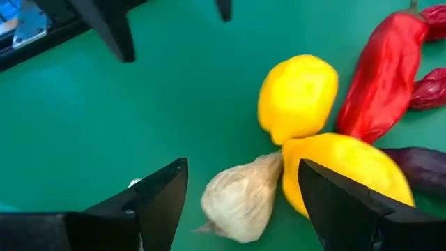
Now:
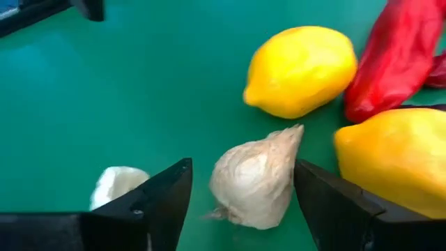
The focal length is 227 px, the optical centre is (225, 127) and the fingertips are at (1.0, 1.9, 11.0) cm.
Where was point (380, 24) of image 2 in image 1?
[367, 55]
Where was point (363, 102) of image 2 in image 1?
[353, 131]
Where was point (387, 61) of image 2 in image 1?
[372, 92]
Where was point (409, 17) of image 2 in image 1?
[390, 51]
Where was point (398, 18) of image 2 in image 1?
[381, 51]
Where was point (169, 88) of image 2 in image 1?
[181, 107]
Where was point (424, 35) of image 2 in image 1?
[404, 69]
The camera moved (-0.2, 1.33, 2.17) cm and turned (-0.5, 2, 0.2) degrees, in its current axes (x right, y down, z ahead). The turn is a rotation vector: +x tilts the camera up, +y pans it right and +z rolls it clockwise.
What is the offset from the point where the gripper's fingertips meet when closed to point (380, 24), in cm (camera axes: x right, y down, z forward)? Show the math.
In image 1: (367, 55)
Lens distortion: small
Without the rotation = (367, 55) rotated by (0.5, -2, -0.2) degrees = (356, 54)
Shift in y = 54 - 24 = 30 px
Pixels from centre = 54 - 127 = -73 px
Depth = (focal length * move down - pixels from centre * move ahead) / shift = (227 * 1.33 - (-73) * 2.17) / 30 = (301.91 - (-158.41)) / 30 = 460.32 / 30 = 15.3 cm
Right of the camera: about 10.7 cm
Down from the camera: about -7.1 cm
From the fingertips = (right, down, depth) - fingertips = (10.7, -7.1, 15.3) - (1.0, 1.9, 11.0) = (9.7, -9.0, 4.3) cm
Between the fingers? no
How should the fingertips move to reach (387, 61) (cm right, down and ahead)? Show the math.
In image 1: (372, 92)
Lens distortion: small
Without the rotation = (372, 92) rotated by (0.5, -2, -0.2) degrees = (361, 90)
Shift in y = 90 - 61 = 29 px
Pixels from centre = 90 - 127 = -37 px
Depth = (focal length * move down - pixels from centre * move ahead) / shift = (227 * 1.33 - (-37) * 2.17) / 29 = (301.91 - (-80.29)) / 29 = 382.2 / 29 = 13.2 cm
Right of the camera: about 9.6 cm
Down from the camera: about -3.9 cm
From the fingertips = (right, down, depth) - fingertips = (9.6, -3.9, 13.2) - (1.0, 1.9, 11.0) = (8.6, -5.8, 2.2) cm
Between the fingers? no
